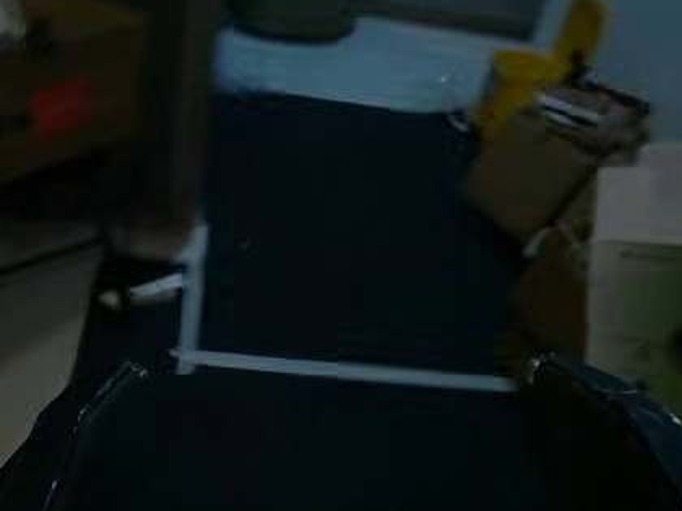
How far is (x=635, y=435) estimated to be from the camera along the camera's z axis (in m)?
0.081

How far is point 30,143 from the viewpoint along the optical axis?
2.763 feet

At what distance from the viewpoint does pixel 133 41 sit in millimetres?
917

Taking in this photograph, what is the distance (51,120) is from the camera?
2.800 ft

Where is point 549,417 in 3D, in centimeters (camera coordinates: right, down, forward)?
(3.0, 2.3, 9.7)

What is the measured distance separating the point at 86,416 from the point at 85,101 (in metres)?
0.891

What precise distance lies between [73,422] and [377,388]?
3.682 ft

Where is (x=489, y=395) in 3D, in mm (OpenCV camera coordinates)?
(270, 256, 1221)

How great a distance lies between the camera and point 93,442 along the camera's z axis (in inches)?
3.15

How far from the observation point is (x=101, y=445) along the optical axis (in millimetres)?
82

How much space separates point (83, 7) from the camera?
955 millimetres

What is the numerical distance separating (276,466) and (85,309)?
1.598 feet

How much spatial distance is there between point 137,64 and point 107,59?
55 millimetres

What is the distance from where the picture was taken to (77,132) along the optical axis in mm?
893

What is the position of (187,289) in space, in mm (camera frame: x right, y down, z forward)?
(-302, 67, 1286)

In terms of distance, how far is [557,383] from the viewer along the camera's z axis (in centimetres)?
9.8
